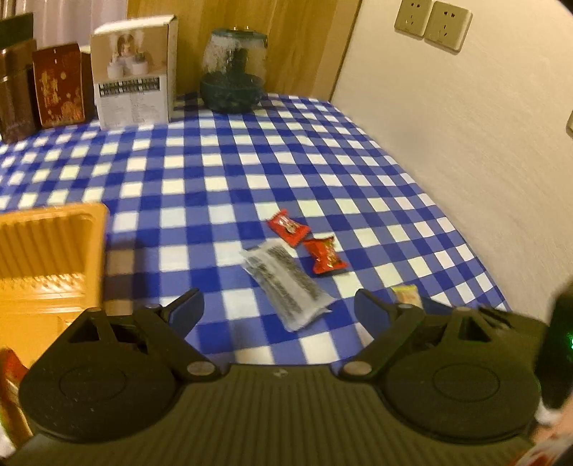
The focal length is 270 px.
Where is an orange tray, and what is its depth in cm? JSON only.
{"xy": [52, 248], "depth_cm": 17.6}
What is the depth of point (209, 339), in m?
0.195
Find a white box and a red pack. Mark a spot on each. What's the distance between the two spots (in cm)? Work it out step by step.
White box: at (134, 54), depth: about 30.4 cm
Red pack: at (287, 228), depth: about 27.9 cm
Difference across the image: about 35.5 cm
Depth difference = 30.4 - 27.9 = 2.5 cm
Total distance = sqrt(difference across the image^2 + depth difference^2) = sqrt(35.5^2 + 2.5^2) = 35.6 cm
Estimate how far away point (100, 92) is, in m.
0.329
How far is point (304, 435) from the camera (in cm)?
4.0
